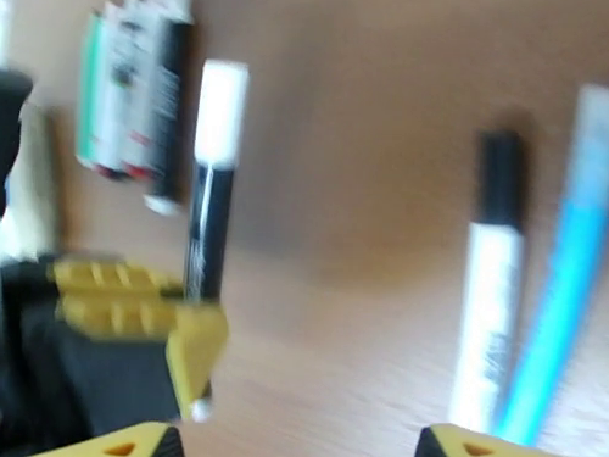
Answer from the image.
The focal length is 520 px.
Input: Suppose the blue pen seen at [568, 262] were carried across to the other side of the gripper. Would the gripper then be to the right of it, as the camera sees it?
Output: yes
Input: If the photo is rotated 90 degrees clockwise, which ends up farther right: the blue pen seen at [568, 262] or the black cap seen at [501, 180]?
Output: the black cap
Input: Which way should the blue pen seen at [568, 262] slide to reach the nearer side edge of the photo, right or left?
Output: right
